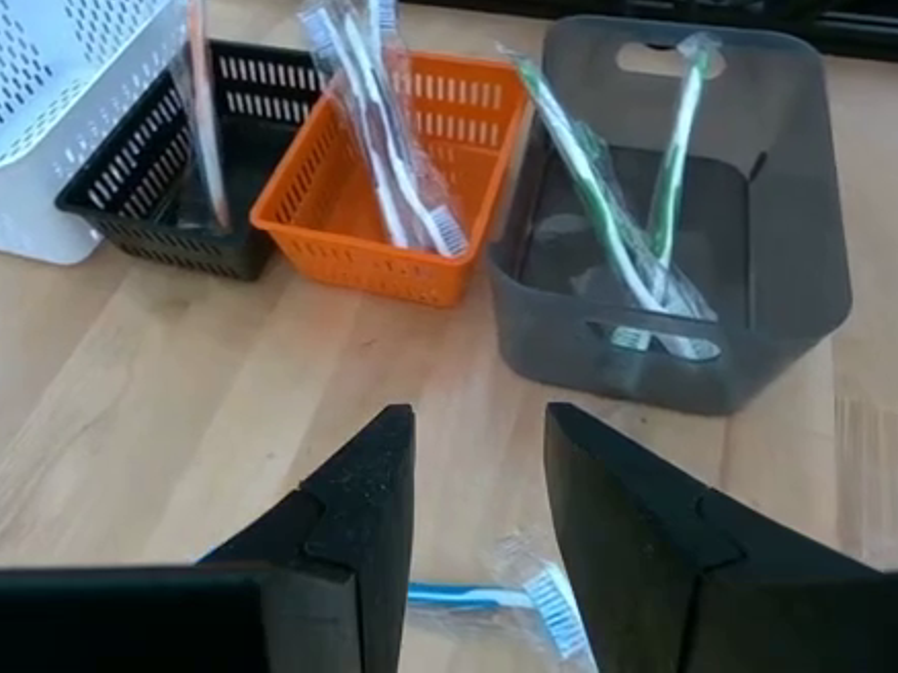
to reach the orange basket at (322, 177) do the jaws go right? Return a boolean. False
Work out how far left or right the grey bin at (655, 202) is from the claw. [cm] 10.9 centimeters right
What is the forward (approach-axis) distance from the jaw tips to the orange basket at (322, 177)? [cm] 28.3 centimeters
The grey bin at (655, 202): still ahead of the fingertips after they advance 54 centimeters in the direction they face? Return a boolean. False
